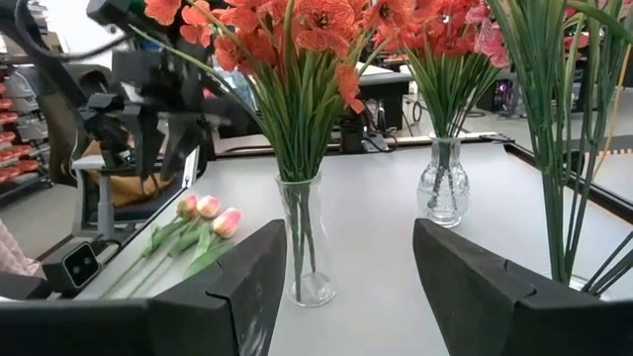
Prompt: I want to know how far the spot at (466, 58) is from the camera.
Response: 37.9 cm

Prompt: Which is further into the scene, the spot at (536, 72) or the spot at (437, 207)?
Response: the spot at (437, 207)

Prompt: From the camera, how far is the spot at (405, 303)?
Response: 32.9 cm

Prompt: How far is the spot at (467, 140) from where the picture was taken?
Response: 82.7 cm

Prompt: What's the as-the-crow-flies distance from the spot at (405, 303) to the spot at (536, 72)?
Response: 24.4 cm

